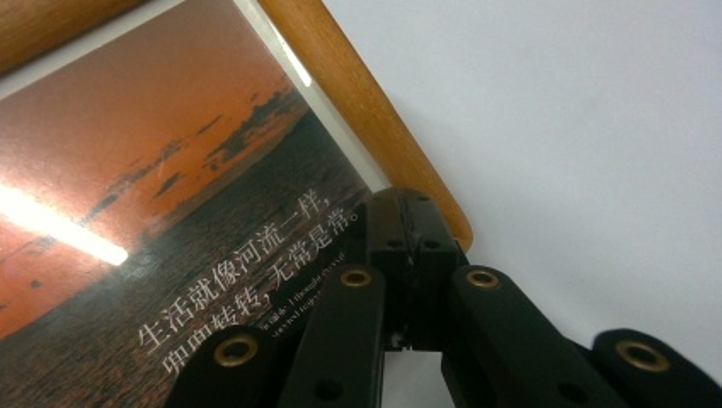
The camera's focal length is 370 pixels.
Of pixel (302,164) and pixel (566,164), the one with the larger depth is pixel (566,164).
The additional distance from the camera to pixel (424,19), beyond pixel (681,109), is 0.032 m.
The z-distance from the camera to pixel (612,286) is 0.128 m.
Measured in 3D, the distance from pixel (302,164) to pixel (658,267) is 0.129 m.
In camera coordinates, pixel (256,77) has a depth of 0.110 m.
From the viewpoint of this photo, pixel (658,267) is 0.130 m away.
